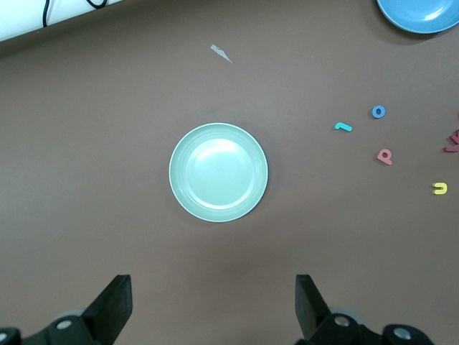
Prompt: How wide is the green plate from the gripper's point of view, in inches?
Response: 7.8

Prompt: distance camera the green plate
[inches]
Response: 22.4

